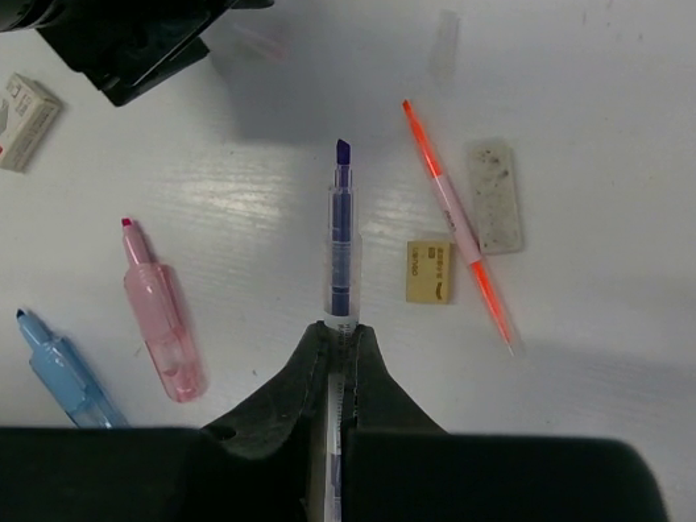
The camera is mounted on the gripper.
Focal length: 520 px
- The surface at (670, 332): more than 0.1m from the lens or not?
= Yes.
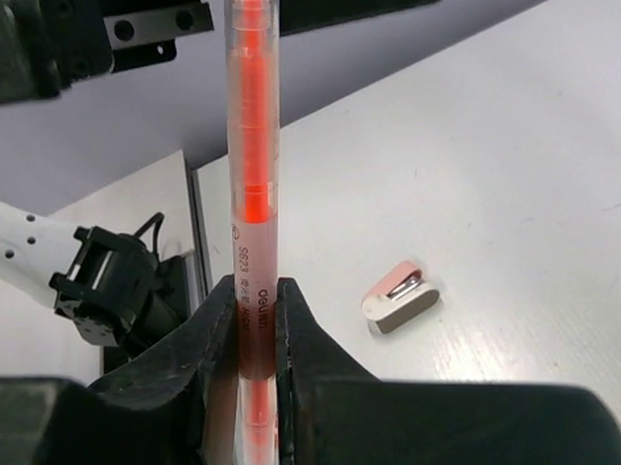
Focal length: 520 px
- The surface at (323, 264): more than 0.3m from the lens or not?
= Yes.
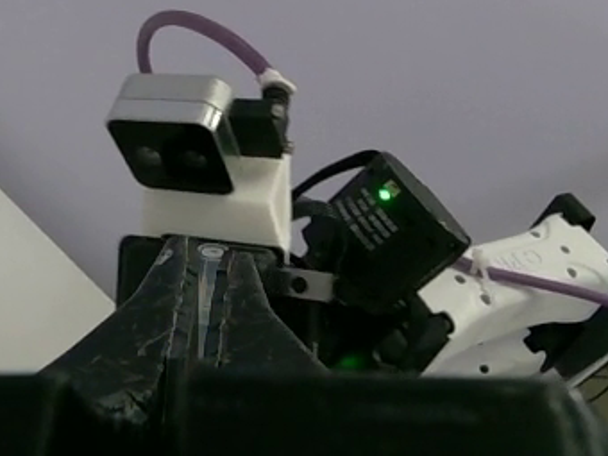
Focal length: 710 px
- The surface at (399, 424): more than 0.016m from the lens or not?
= Yes.
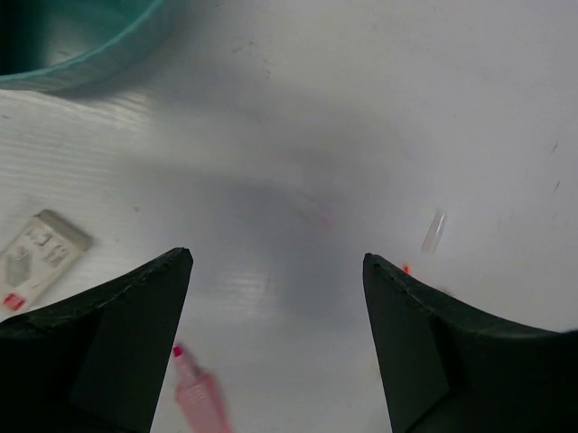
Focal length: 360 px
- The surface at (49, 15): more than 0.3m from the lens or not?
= No.
